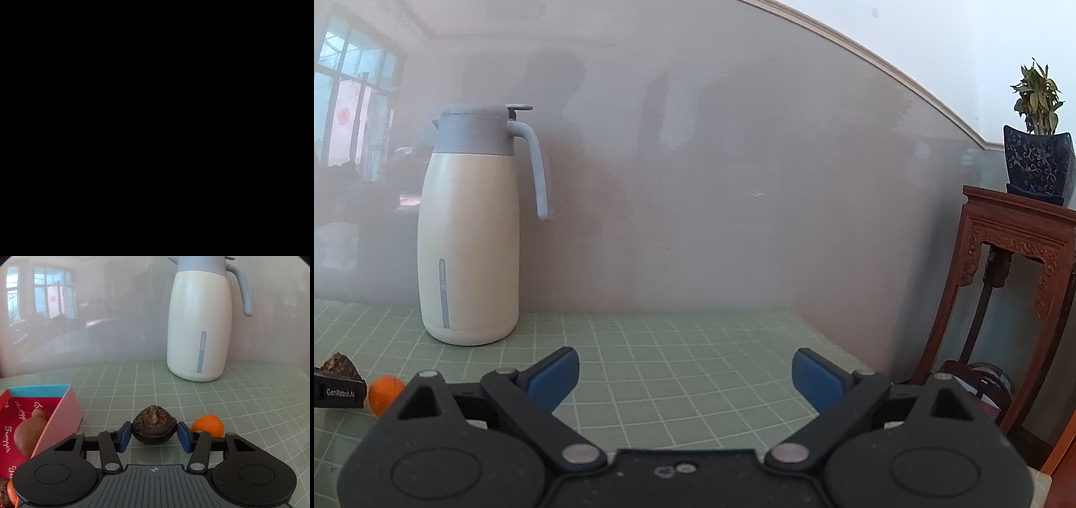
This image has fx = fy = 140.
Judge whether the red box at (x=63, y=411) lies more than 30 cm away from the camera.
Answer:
No.
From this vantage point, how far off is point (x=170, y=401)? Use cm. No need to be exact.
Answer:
23 cm.
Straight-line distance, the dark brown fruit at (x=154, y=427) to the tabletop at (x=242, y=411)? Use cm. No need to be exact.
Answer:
16 cm.
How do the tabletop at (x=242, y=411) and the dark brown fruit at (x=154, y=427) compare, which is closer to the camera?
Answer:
The dark brown fruit.
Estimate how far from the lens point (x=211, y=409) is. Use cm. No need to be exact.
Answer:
21 cm.
